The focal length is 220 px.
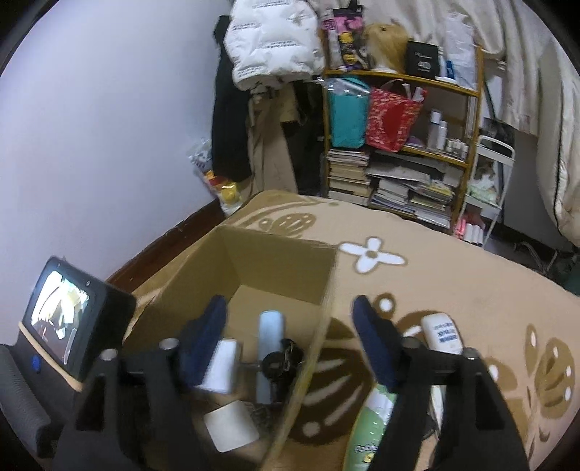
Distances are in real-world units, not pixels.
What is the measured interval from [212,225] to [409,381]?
1349mm

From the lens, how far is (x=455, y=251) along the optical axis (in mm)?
339

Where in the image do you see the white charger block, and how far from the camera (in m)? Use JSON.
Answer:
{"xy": [222, 366], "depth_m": 0.196}

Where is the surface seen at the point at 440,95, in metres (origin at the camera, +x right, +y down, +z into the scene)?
(0.733, -0.706, 0.732)

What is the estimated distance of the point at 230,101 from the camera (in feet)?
2.67

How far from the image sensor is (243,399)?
0.19 meters

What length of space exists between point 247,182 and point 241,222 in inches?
26.06

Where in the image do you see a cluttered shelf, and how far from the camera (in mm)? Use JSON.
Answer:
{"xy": [402, 144], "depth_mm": 788}

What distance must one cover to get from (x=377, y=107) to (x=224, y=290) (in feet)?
2.80

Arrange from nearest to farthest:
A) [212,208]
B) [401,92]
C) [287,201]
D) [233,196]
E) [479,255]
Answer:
1. [479,255]
2. [287,201]
3. [401,92]
4. [233,196]
5. [212,208]

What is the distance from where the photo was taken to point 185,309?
0.703 ft

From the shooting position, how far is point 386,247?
1.196 feet

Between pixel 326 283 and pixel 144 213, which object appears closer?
pixel 326 283

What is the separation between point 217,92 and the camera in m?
0.82

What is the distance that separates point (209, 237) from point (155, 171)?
939mm

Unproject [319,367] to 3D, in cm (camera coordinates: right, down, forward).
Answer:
(3.4, 14.4, 22.2)

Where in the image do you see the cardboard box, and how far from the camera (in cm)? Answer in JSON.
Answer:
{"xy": [279, 253], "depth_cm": 24.7}

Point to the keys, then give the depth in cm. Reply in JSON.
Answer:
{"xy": [281, 360], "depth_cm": 19.0}

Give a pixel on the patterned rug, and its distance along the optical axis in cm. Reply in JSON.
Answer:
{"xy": [452, 286], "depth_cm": 28.0}

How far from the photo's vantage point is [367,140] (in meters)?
0.84

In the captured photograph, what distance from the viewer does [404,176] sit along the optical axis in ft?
3.00

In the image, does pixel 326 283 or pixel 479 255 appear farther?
pixel 479 255

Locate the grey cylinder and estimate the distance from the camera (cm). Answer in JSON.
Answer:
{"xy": [268, 347], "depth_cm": 21.1}
